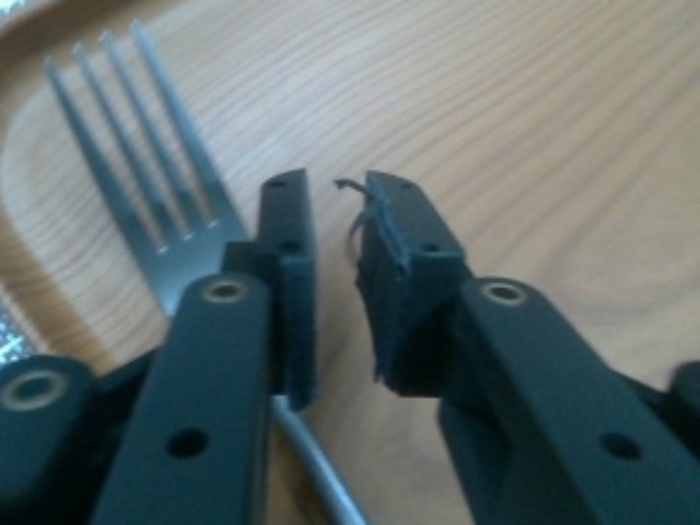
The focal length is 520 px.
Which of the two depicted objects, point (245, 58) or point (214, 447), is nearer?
point (214, 447)

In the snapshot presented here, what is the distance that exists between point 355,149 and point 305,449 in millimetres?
69

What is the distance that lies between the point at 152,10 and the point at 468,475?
11.2 centimetres

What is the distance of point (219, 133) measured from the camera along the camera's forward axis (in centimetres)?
11.4

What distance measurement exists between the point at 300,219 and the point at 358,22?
6.5 centimetres

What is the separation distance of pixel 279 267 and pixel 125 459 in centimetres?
3.7

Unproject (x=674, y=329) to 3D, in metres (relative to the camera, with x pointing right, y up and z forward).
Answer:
(0.085, -0.018, 0.144)

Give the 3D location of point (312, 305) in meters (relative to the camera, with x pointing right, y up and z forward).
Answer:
(-0.006, -0.007, 0.081)

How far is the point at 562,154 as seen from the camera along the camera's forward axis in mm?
140

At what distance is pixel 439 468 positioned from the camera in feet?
0.396

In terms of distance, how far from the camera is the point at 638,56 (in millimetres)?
151

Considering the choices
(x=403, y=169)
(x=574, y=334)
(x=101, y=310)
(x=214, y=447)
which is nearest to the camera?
(x=214, y=447)

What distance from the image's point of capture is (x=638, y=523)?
47 millimetres

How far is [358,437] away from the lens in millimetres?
116

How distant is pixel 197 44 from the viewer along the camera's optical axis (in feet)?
0.377

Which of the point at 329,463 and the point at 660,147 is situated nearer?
the point at 329,463

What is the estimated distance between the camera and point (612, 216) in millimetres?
142

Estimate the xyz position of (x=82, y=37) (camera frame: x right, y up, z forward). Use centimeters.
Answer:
(-5.7, 4.8, 10.5)

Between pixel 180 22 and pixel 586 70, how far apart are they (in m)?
0.105

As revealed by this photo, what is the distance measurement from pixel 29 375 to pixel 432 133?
10.2cm

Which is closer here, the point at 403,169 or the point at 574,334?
the point at 574,334

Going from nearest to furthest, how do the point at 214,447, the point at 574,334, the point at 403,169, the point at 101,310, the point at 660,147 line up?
1. the point at 214,447
2. the point at 574,334
3. the point at 101,310
4. the point at 403,169
5. the point at 660,147

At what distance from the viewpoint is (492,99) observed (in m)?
0.135
